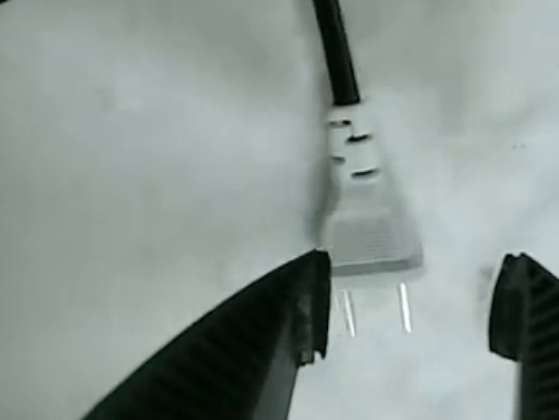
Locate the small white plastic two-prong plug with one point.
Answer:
(369, 220)

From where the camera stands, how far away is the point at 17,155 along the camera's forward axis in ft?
0.53

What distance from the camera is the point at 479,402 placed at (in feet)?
0.58

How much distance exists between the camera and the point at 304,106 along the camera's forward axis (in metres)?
0.14

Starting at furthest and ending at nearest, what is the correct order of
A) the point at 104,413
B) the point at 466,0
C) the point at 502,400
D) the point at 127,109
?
the point at 502,400 → the point at 127,109 → the point at 466,0 → the point at 104,413

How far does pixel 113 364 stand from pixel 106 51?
0.265ft

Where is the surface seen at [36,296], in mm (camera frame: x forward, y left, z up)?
(178, 57, -20)

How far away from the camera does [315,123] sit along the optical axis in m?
0.15

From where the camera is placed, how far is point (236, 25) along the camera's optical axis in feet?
0.46

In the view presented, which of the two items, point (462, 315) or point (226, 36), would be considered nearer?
point (226, 36)

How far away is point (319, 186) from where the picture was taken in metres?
0.15

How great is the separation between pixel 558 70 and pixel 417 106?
2.9 centimetres

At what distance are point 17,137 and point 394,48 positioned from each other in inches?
3.24

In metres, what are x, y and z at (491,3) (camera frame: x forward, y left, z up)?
(0.130, -0.041, 0.040)

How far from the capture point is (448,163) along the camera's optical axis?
147 mm

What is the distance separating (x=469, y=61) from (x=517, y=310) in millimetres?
52

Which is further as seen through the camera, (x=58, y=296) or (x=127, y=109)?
(x=58, y=296)

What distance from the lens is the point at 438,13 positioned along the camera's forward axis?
13.2cm
